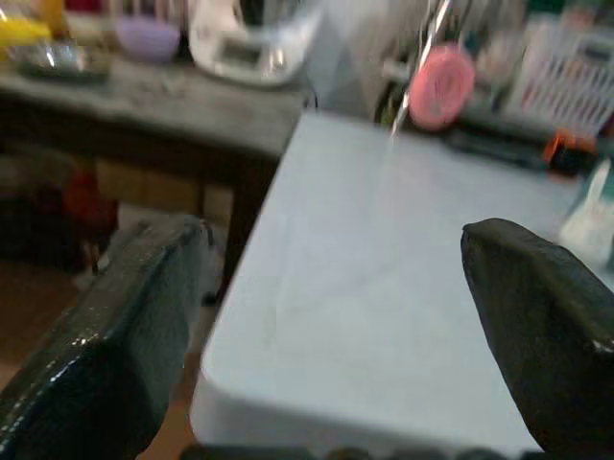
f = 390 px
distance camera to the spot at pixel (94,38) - 89.5 cm
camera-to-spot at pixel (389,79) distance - 96.4 cm
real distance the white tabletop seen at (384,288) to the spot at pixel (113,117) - 47.3 cm
